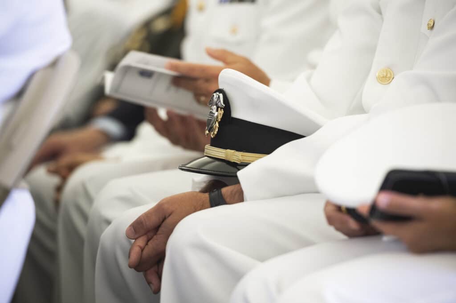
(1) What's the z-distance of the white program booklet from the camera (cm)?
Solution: approximately 124.0 centimetres
